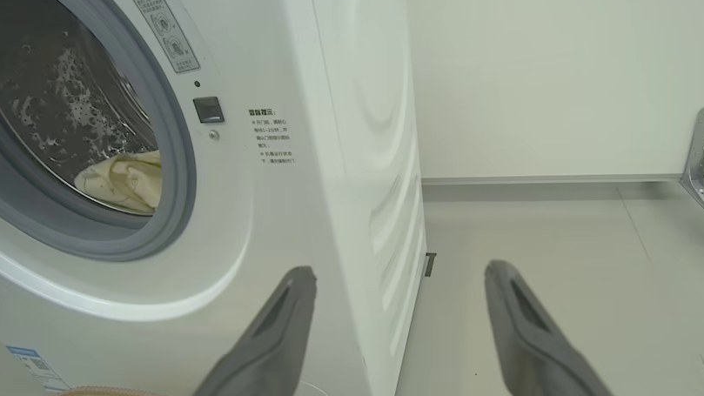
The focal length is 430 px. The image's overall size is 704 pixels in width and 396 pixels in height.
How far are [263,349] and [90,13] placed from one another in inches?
14.78

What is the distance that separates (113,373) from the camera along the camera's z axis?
0.647 m

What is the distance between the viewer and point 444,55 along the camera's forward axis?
2.942ft

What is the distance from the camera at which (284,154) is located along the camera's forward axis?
366mm

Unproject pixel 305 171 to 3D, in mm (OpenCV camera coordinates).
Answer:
(-37, -21, 368)

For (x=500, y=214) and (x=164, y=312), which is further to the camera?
(x=500, y=214)

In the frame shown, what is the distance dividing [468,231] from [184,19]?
0.774m

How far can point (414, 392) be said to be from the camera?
24.97 inches

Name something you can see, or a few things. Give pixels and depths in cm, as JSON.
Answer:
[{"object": "washing machine", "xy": [351, 127], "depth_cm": 42.6}]

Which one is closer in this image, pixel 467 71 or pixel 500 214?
pixel 467 71

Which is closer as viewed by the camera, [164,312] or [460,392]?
[164,312]

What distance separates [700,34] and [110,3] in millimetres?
964

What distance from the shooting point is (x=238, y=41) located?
1.073 feet

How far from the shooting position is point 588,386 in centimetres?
7.2

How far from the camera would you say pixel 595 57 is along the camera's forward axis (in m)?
0.833

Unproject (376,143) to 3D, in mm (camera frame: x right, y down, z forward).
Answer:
(30, -63, 514)

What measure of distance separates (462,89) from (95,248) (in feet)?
2.361

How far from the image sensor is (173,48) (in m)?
0.364
